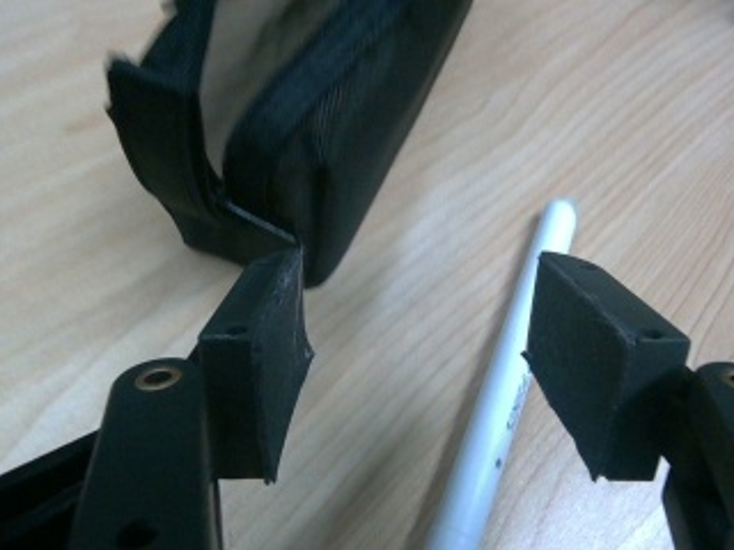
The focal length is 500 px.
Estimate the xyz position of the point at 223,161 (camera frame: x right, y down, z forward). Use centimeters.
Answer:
(-3.5, -2.8, 12.3)

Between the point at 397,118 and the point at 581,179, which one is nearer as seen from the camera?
the point at 397,118

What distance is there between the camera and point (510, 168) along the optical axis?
0.201 metres

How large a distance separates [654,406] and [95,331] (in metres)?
0.151

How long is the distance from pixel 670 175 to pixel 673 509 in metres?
0.175

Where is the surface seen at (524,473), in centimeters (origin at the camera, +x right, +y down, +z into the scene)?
(4.4, 5.6, 13.9)

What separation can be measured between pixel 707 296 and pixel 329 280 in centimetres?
13.3

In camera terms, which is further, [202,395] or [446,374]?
[446,374]

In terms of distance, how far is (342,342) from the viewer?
15.7 cm

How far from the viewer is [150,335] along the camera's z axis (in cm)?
15.5

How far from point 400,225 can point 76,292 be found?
111mm

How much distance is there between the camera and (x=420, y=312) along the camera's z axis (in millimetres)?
164

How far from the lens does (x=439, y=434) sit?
0.470 feet

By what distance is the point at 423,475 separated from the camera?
13.7 centimetres

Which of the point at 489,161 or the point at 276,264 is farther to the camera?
the point at 489,161

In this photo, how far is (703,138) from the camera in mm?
218

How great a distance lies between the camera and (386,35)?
126 mm
